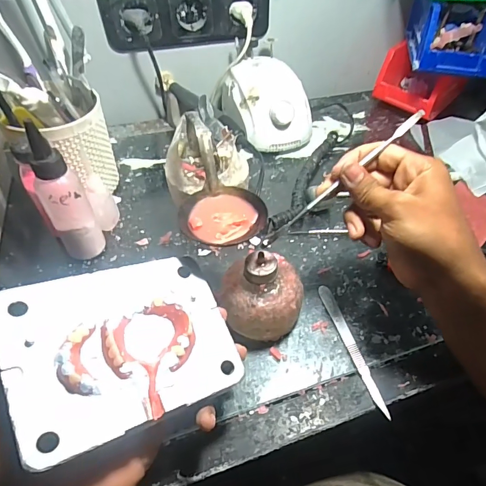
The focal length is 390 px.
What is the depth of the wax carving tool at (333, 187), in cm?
32.1
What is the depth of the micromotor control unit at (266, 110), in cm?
56.2
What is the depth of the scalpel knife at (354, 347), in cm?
36.7
